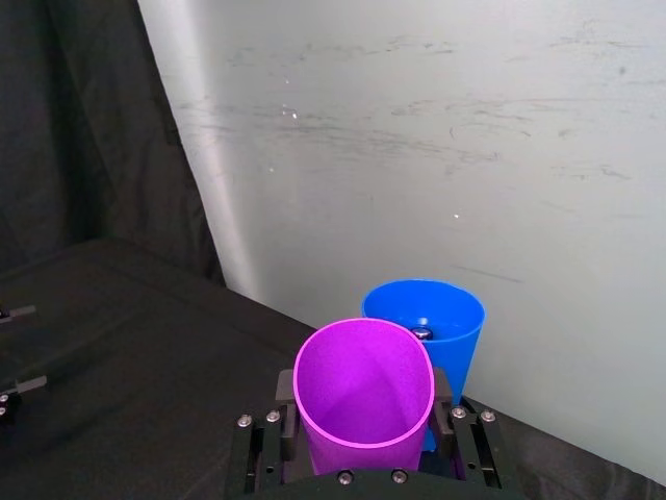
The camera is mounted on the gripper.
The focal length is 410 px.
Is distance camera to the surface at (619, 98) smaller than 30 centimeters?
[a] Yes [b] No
b
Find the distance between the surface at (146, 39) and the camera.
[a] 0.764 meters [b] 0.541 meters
a
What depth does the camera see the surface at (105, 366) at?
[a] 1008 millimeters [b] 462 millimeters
b
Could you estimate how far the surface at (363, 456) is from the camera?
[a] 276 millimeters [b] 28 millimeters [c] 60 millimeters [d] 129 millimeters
d
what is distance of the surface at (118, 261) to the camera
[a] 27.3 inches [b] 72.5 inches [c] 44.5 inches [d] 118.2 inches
a
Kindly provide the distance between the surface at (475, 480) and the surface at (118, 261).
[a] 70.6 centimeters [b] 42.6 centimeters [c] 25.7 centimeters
a
